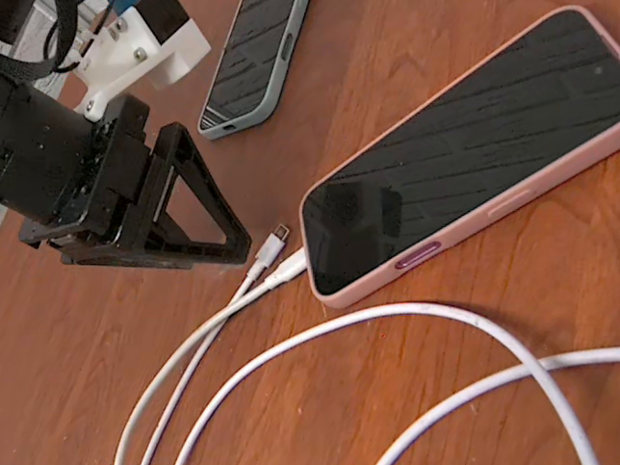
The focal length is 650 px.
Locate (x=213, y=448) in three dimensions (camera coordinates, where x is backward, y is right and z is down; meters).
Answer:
(-0.337, -0.053, 0.106)

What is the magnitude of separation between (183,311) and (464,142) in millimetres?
192

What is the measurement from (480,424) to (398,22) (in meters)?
0.238

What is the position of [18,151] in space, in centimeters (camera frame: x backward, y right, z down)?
(-28.0, -13.6, -3.6)

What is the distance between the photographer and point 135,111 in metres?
0.303

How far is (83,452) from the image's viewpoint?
1.330 feet

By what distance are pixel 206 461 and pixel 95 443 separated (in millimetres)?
110

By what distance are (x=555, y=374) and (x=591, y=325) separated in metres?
0.020

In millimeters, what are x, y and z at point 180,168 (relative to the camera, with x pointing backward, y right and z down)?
(-324, -68, -30)

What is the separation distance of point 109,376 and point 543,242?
283mm

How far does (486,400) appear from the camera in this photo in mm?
265

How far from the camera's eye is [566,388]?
9.85 inches

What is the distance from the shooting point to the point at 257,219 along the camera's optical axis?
0.408 m

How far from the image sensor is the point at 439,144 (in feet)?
1.088

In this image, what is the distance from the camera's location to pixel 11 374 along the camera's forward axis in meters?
0.530

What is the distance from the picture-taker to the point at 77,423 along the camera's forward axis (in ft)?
1.396

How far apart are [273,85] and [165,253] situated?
175mm

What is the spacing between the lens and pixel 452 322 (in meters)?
0.290
